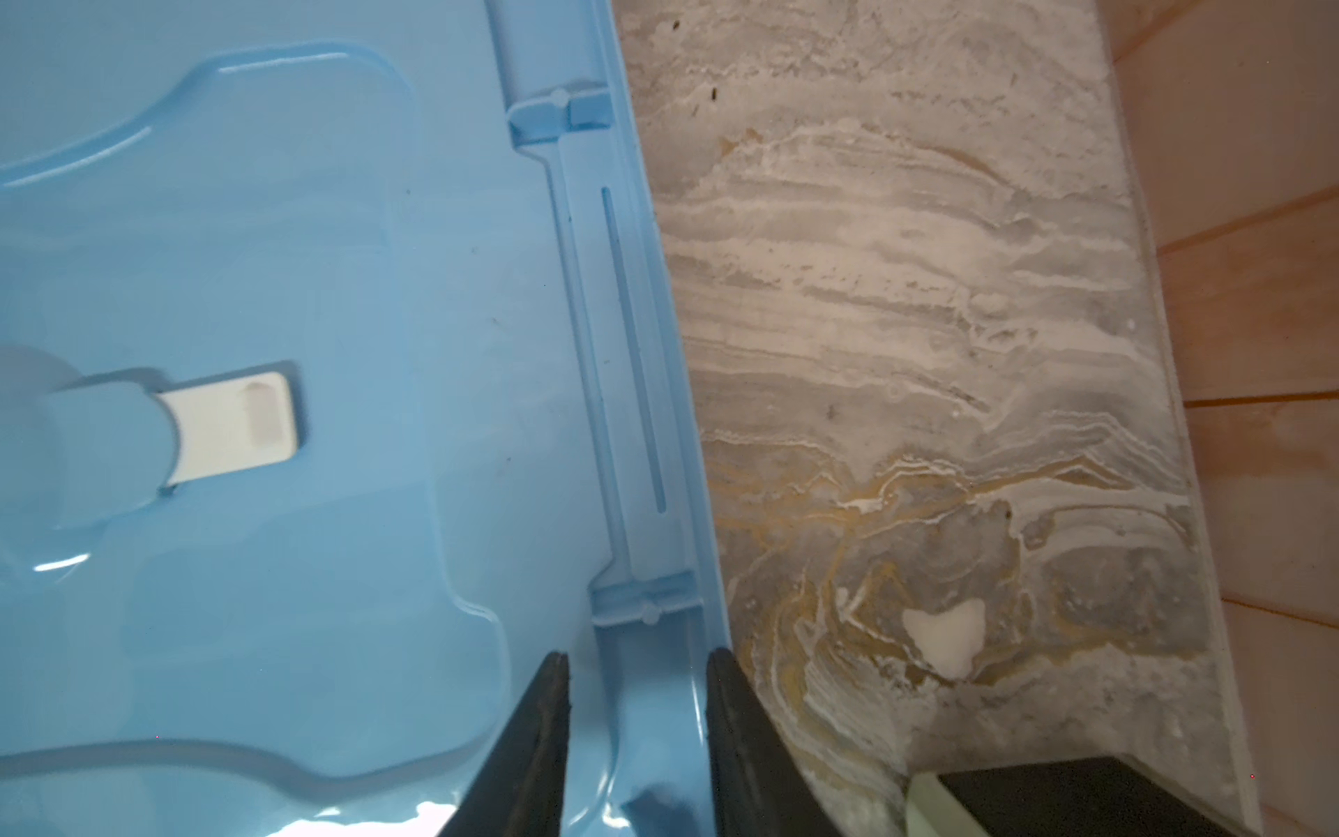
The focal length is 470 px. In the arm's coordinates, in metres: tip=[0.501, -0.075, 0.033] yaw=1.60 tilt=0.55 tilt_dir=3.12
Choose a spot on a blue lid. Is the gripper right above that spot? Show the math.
Blue lid: pixel (290, 217)
Going straight down, the gripper lands at: (629, 654)
Error right in the image ≈ -0.077 m
Error up in the image ≈ 0.092 m
Image right, in the arm's axes = (cos(yaw), sin(yaw)) = (cos(1.60), sin(1.60)) = (-0.029, 1.000)
Image up, in the arm's axes = (-sin(yaw), cos(yaw)) = (-1.000, -0.029)
Move = error right · image right + error up · image up = -0.077 · (-0.029, 1.000) + 0.092 · (-1.000, -0.029) = (-0.090, -0.080) m
Target = tip + move = (0.501, -0.075) + (-0.090, -0.080) = (0.411, -0.155) m
Distance to move = √((-0.090)² + (-0.080)²) = 0.120 m
Lined up (within 0.02 m)? 0.120 ≥ 0.02, so no
